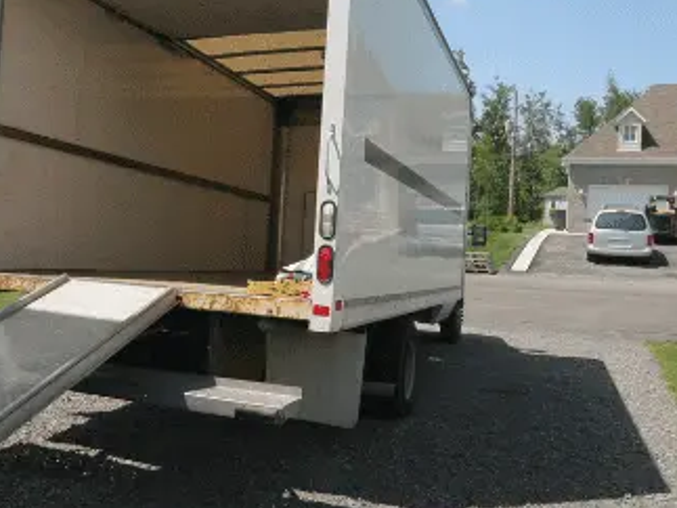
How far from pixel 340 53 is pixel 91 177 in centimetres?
285

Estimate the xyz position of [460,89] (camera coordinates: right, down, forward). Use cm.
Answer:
(123, -168, 842)

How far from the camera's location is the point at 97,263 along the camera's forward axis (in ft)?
21.2

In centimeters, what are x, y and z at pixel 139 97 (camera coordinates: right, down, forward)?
(-167, -131, 675)

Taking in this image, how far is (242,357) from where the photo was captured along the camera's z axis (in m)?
4.94

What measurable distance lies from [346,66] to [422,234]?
9.01ft

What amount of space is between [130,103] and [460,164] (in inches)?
148

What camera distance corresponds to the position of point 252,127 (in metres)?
10.1

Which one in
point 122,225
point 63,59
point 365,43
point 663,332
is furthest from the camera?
point 663,332

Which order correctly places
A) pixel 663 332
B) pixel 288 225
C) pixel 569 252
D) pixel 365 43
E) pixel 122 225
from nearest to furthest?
pixel 365 43
pixel 122 225
pixel 288 225
pixel 663 332
pixel 569 252

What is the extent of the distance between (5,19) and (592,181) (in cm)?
3342

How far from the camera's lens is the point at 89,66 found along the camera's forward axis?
5.98 metres

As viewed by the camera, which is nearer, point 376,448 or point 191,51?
point 376,448

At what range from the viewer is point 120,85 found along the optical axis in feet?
21.0

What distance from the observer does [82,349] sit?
3.99m

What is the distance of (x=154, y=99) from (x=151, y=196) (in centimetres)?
87

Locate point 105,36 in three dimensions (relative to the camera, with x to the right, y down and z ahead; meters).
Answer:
(-1.79, -1.67, 6.16)

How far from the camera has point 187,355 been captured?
4885mm

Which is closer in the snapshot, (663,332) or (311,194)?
(311,194)

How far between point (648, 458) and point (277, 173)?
622cm

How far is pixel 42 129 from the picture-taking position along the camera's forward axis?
18.0 ft

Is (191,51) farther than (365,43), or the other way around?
(191,51)

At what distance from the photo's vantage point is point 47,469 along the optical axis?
5.04m
